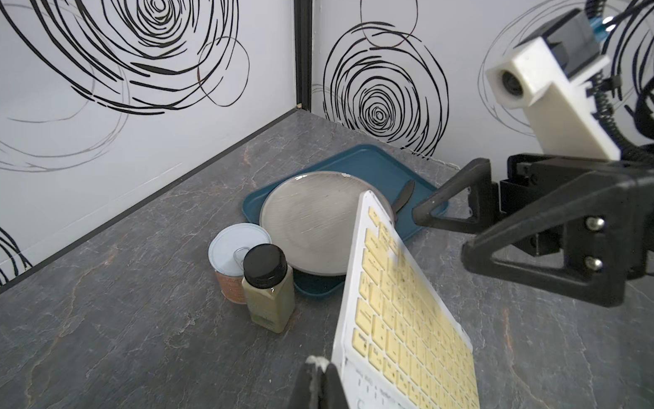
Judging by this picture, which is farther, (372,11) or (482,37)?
(372,11)

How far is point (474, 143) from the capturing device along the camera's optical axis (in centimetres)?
57.9

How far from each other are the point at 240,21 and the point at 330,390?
2.004 feet

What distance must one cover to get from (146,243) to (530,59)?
1.566ft

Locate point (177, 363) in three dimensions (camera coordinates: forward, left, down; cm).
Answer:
(30.2, 16.7, 16.6)

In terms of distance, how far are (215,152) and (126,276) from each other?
294mm

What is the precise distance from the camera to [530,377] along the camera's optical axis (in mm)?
310

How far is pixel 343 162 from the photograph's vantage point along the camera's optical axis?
22.08 inches

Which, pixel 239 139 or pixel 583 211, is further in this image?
pixel 239 139

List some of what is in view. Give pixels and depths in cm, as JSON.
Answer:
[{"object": "bottle", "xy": [268, 290], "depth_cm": 27.4}, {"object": "plate", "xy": [307, 221], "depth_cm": 43.9}, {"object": "can", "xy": [235, 246], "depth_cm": 33.9}, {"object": "tray", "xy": [372, 163], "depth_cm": 56.1}]

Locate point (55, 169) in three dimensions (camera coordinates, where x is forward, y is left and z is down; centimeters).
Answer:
(38.6, 38.3, -4.7)

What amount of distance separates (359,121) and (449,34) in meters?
0.257

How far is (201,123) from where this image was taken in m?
0.544

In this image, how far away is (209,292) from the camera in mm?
362

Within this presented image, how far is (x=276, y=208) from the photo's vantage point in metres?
0.446

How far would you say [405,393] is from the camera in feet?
0.514

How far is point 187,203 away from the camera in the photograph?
47.2 centimetres

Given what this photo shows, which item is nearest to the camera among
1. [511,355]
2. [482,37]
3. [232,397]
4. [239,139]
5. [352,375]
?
[352,375]
